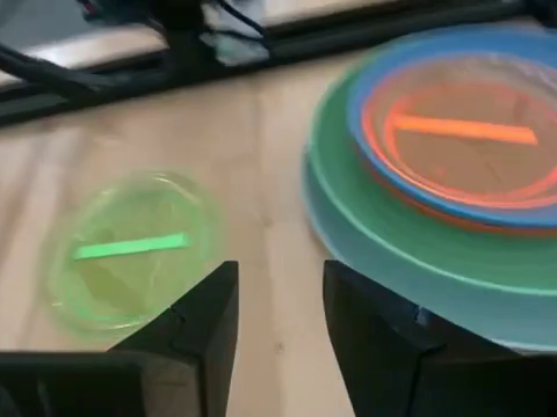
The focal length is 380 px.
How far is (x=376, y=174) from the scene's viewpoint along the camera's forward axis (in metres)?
0.259

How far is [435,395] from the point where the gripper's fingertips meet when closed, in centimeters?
5.8

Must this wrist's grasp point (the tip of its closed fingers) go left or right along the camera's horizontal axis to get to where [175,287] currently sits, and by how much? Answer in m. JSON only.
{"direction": "left", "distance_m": 0.076}

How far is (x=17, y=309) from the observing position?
27.7 centimetres

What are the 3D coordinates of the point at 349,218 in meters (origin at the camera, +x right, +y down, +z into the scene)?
(0.044, 0.006, 0.241)

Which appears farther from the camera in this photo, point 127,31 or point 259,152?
point 127,31

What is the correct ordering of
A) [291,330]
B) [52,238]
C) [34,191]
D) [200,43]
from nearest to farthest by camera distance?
[291,330] → [52,238] → [34,191] → [200,43]

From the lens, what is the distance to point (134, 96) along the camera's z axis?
1.400 feet

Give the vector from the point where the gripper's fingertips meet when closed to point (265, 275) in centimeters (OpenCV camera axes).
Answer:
(-1.0, 2.9, 16.3)

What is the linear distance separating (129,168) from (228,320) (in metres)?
0.316

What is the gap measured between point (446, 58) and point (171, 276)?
27.6cm

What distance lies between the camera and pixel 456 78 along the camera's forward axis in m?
0.306

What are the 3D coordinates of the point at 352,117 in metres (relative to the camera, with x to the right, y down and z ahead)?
(0.053, -0.066, 0.281)

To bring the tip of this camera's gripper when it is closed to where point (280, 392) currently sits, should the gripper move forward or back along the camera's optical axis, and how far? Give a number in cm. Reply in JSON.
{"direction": "forward", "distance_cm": 11.6}

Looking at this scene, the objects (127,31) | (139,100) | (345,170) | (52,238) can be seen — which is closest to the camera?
(345,170)

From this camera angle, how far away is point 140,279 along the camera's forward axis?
0.282m

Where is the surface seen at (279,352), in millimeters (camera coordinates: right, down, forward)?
(0, 92, 239)

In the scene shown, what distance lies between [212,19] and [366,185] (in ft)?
0.862

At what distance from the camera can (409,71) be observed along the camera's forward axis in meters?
0.311

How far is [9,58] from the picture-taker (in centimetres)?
36.2

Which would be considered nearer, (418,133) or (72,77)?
(418,133)

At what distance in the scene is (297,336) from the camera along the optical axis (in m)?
0.244

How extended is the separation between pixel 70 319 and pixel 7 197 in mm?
177

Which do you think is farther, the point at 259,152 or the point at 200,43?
the point at 200,43

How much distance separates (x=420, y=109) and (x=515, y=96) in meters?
0.066

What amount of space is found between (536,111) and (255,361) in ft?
0.851

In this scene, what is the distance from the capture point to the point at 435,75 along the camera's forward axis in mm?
308
